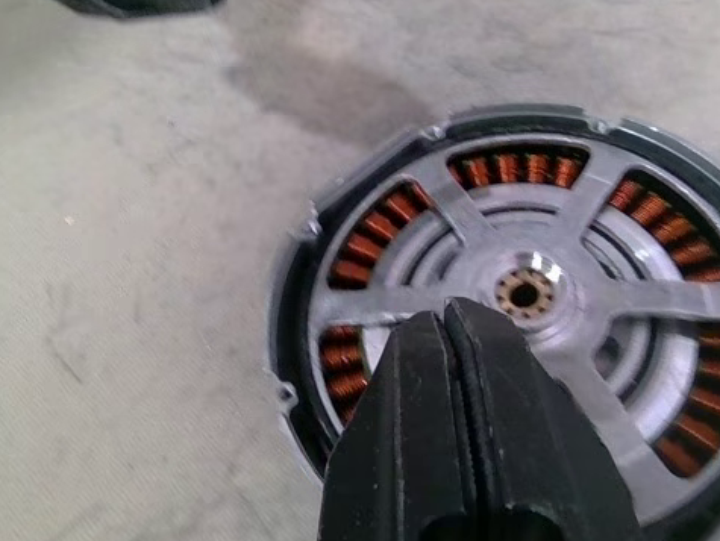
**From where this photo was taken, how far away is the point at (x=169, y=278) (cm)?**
16.0 centimeters

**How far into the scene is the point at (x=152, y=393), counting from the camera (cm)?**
14.4 centimeters

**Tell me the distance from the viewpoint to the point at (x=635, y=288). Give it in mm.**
112 millimeters

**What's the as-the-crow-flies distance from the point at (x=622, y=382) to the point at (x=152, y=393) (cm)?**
10.5 centimeters

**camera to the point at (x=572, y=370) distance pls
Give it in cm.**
10.6 centimeters

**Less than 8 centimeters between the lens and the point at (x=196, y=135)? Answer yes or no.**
no

